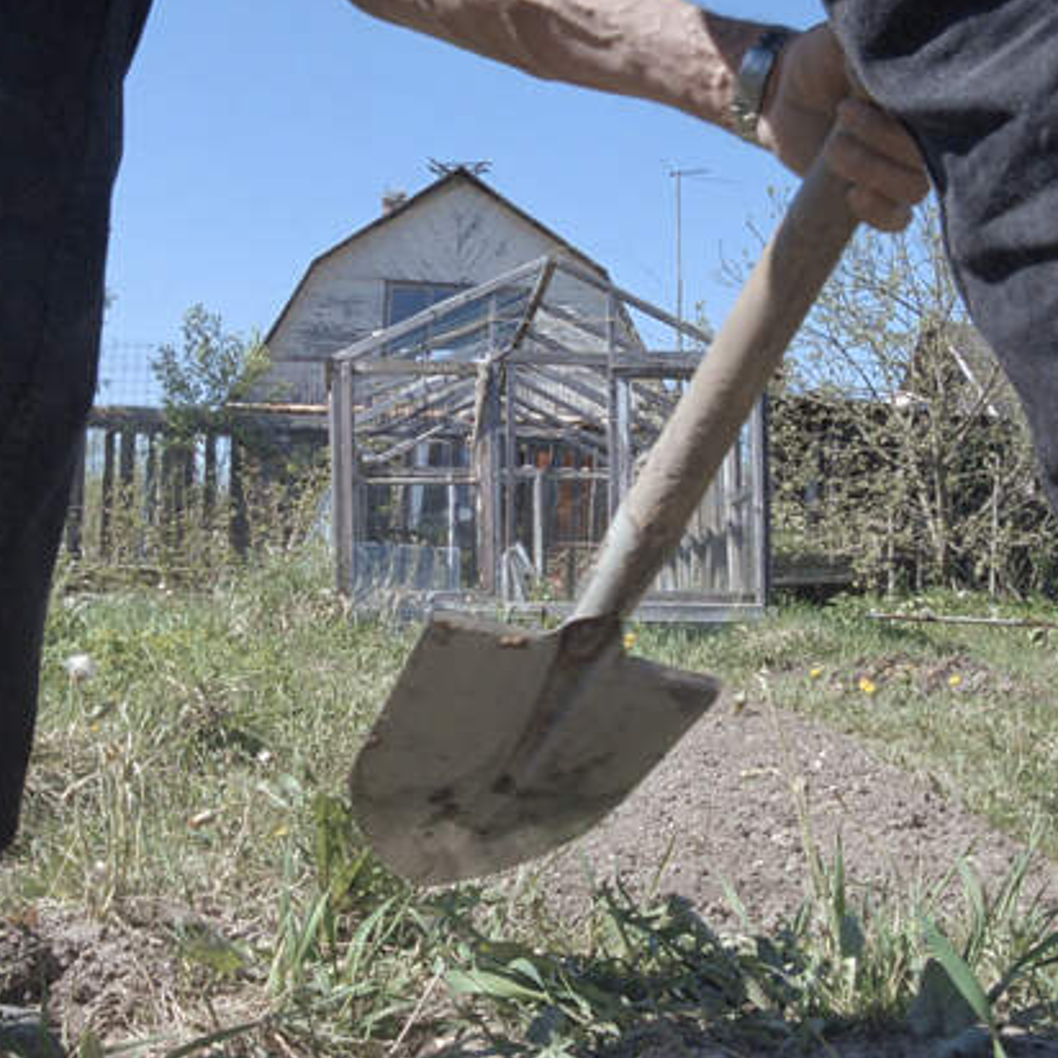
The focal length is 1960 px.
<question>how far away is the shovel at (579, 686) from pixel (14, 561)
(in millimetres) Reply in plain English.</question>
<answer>About 386 mm apart.</answer>
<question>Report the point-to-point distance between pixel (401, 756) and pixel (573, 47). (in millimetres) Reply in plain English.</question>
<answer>About 456 mm, straight-line.</answer>
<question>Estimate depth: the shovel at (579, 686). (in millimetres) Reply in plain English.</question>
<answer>It's roughly 1286 mm from the lens.</answer>
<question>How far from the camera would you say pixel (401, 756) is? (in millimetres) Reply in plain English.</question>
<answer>It's about 1255 mm away.</answer>
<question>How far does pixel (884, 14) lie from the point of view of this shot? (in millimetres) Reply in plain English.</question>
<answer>The depth is 773 mm.</answer>
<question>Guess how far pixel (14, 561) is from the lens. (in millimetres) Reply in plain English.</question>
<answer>1090 mm from the camera.</answer>
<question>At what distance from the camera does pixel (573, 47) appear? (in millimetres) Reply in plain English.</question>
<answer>Its depth is about 1178 mm.</answer>
